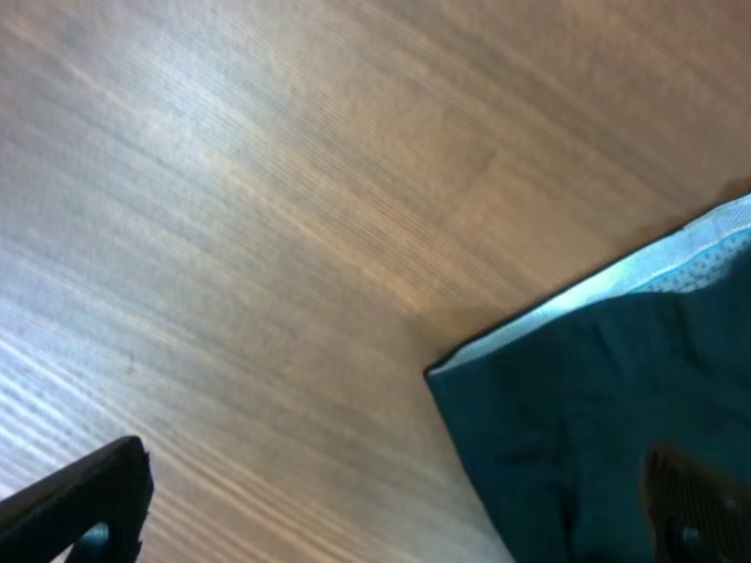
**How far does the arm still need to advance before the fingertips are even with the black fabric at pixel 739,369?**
approximately 0.189 meters

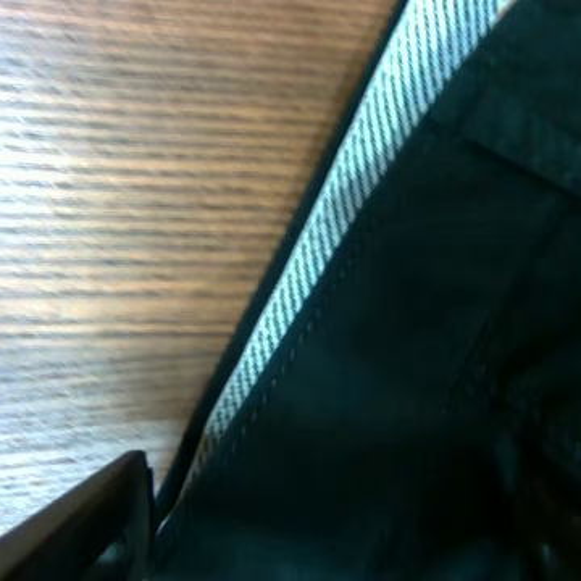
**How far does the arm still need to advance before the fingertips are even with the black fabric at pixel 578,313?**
approximately 0.033 meters

